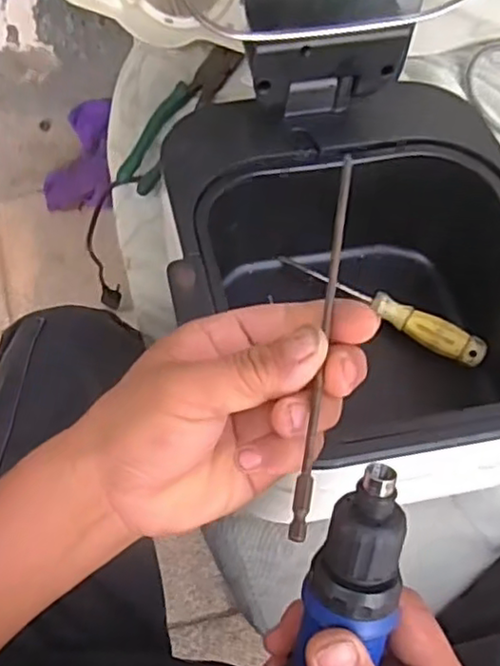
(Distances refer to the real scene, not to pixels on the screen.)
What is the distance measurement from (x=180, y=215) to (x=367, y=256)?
21.1 centimetres

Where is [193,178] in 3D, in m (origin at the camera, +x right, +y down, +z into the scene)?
(-0.045, -0.119, 0.510)

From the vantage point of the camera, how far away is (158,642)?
0.541 meters

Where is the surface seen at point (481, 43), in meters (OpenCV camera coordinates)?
(0.246, -0.309, 0.753)

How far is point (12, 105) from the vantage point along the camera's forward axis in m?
1.085

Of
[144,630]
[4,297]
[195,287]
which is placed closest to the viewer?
[195,287]

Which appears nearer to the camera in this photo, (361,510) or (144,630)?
(361,510)

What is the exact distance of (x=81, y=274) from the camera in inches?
42.18

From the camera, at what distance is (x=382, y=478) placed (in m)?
0.267

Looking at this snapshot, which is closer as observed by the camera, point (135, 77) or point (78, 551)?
point (78, 551)

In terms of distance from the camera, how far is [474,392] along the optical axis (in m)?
0.568

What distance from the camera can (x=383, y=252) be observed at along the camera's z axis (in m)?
0.628

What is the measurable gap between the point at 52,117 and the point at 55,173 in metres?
0.105

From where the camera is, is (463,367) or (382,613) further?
(463,367)

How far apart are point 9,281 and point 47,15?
39.8 centimetres

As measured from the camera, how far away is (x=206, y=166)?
0.519 metres

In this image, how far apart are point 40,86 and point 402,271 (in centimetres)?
73.8

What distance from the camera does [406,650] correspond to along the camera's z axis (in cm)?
30.1

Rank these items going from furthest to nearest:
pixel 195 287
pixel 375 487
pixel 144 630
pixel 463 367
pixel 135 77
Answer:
1. pixel 135 77
2. pixel 463 367
3. pixel 144 630
4. pixel 195 287
5. pixel 375 487

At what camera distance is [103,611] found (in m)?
0.462

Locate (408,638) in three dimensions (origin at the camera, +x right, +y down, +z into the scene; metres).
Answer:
(0.075, 0.145, 0.302)

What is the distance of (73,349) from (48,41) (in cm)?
70.1

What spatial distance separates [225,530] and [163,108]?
1.393ft
